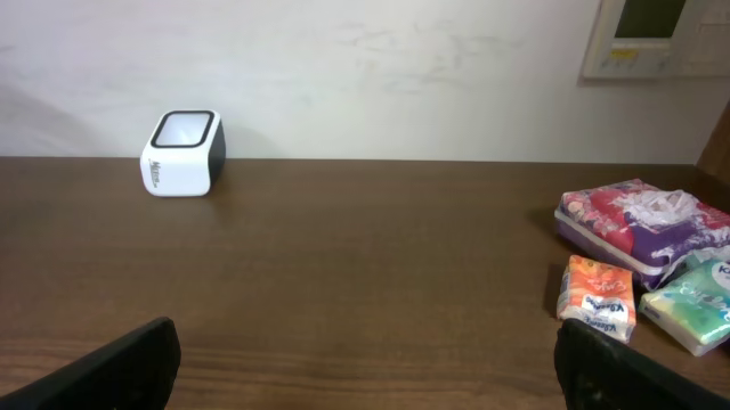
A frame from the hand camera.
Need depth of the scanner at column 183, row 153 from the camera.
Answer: 49.4 centimeters
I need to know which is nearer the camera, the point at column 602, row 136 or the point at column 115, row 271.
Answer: the point at column 115, row 271
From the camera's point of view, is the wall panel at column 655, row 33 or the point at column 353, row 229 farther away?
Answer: the wall panel at column 655, row 33
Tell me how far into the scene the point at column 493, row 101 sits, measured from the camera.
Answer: 59.5 centimeters
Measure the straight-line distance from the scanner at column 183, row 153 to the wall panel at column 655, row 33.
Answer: 70.6 centimeters
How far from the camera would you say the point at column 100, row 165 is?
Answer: 60.7 centimeters
